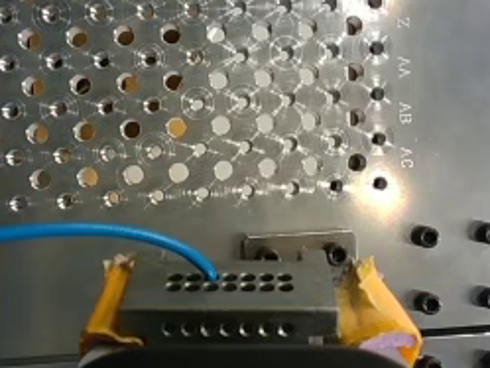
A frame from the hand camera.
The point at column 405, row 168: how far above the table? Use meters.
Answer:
It's 0.000 m up.
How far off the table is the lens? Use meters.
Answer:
It's 0.263 m up.
